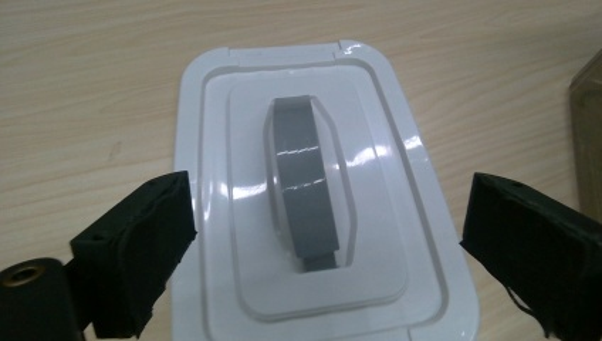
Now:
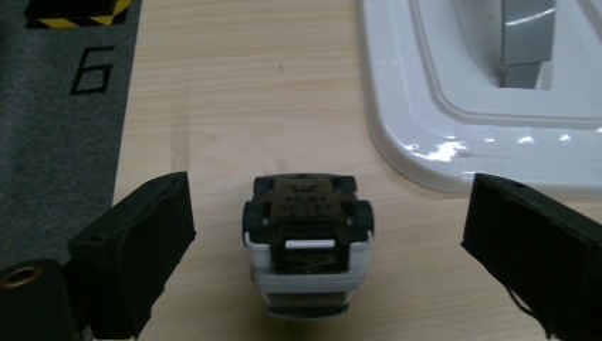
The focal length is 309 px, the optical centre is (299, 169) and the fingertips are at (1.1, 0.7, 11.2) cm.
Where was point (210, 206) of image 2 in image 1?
out of view
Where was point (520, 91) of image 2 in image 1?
[321, 273]
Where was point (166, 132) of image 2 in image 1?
out of view
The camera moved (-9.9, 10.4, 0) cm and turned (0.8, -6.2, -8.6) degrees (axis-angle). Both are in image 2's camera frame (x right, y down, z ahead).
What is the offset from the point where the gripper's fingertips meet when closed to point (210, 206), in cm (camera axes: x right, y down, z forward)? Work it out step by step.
Same point in image 1: out of view, so can't triangulate
Depth ≈ 14.9 cm
Right of the camera = (x - centre x) * depth / focal length = (210 - 299) * 14.9 / 309 = -4.3 cm
Down from the camera = (y - centre y) * depth / focal length = (206 - 169) * 14.9 / 309 = 1.8 cm
From the fingertips = (right, down, depth) - fingertips = (-4.3, 1.8, 14.9) - (1.1, 0.7, 11.2) = (-5.4, 1.1, 3.7) cm
Between the fingers? no
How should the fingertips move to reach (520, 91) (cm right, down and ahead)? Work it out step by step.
Same point in image 1: (321, 273)
Lens distortion: small
Corrected for the turn = (321, 273) rotated by (-0.8, 6.2, 8.6) degrees = (339, 284)
Parallax in y = 284 - 91 = 193 px
Pixels from centre = 284 - 169 = 115 px
Depth = (focal length * move down - pixels from centre * move ahead) / parallax = (309 * 10.4 - 115 * 0) / 193 = (3213.6 - 0) / 193 = 3213.6 / 193 = 16.7 cm
Right of the camera ≈ 12.1 cm
Down from the camera ≈ -4.3 cm
From the fingertips = (right, down, depth) - fingertips = (12.1, -4.3, 16.7) - (1.1, 0.7, 11.2) = (11.0, -5.0, 5.5) cm
Between the fingers? no
